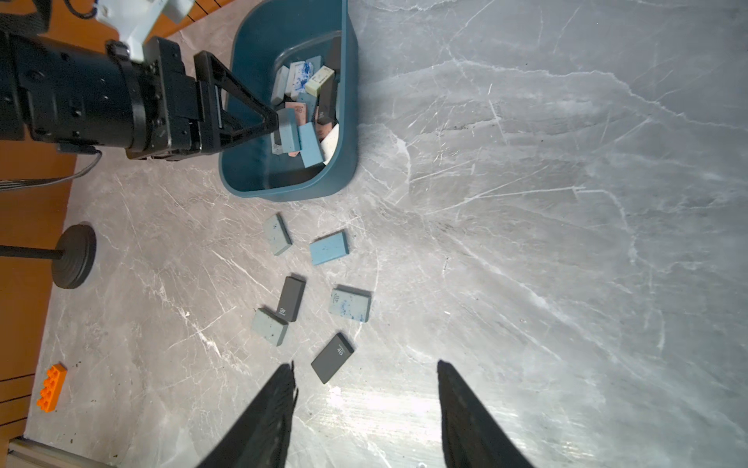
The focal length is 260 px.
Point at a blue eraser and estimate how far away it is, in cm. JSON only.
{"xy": [328, 249], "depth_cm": 30.3}
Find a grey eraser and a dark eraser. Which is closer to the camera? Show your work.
Grey eraser: at (269, 325), depth ≈ 31.4 cm
Dark eraser: at (336, 353), depth ≈ 27.9 cm
Depths: 27.9 < 31.4
Closer: dark eraser
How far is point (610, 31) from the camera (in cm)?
24.7
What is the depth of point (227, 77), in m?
0.207
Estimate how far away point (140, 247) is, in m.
0.443
